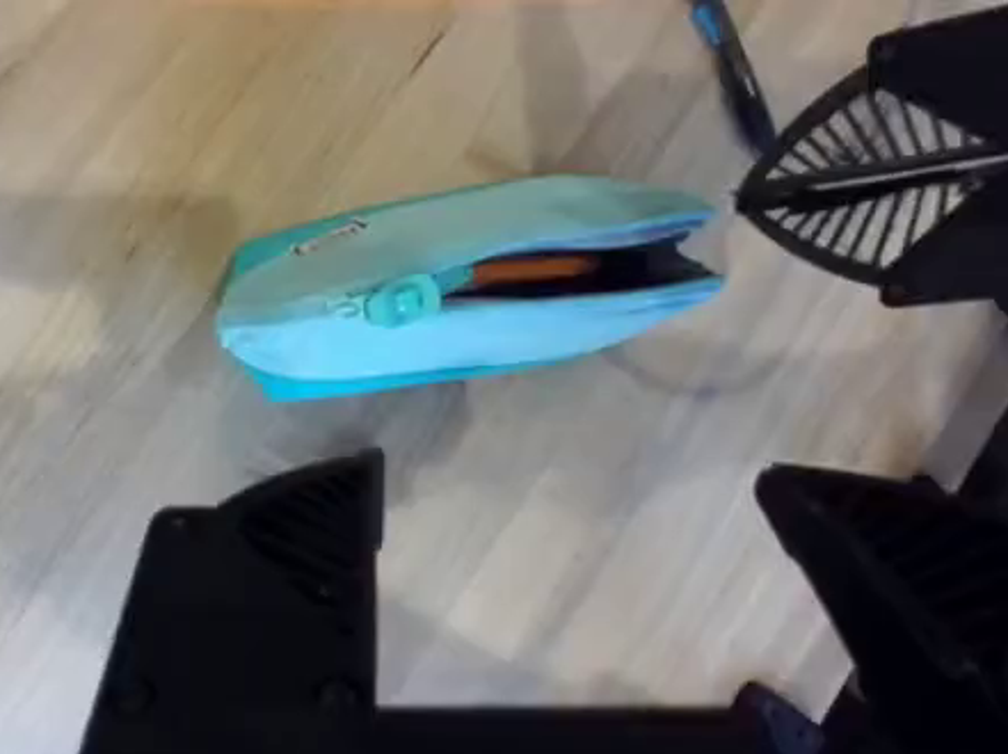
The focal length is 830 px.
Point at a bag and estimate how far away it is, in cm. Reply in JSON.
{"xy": [499, 277], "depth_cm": 39.1}
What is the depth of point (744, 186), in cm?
30.0
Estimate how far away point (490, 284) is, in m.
0.39
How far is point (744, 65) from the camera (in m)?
0.46
